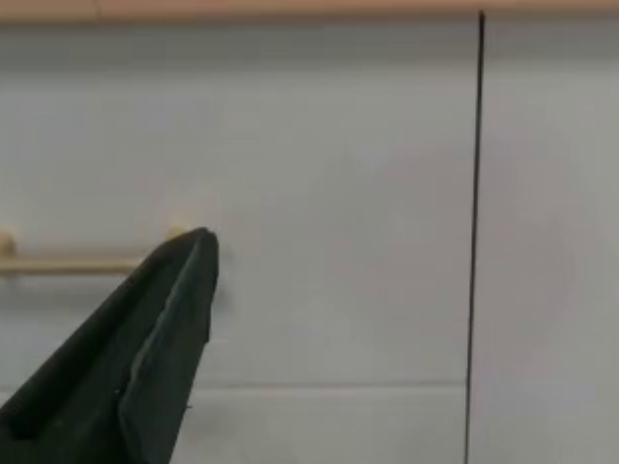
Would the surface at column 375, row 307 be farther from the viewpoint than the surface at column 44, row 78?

Yes.

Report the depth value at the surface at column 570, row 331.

Around 367 mm.

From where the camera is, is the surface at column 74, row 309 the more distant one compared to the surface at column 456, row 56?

Yes.

